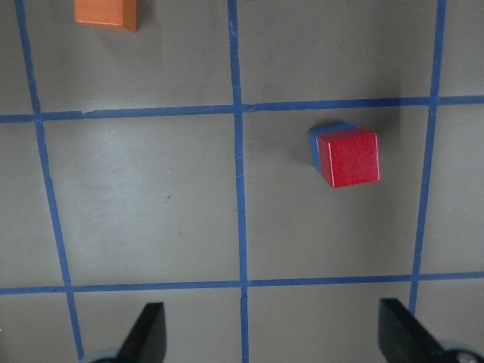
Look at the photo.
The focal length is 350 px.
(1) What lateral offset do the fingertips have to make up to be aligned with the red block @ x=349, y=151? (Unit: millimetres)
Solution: 91 millimetres to the right.
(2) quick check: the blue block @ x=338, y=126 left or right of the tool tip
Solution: Right.
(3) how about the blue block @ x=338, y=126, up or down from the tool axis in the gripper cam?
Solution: Up.
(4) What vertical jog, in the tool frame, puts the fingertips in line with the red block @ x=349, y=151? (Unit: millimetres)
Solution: 71 millimetres up.
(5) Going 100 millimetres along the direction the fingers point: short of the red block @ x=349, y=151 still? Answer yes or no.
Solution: Yes.
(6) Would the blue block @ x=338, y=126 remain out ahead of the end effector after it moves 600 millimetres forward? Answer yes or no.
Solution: No.
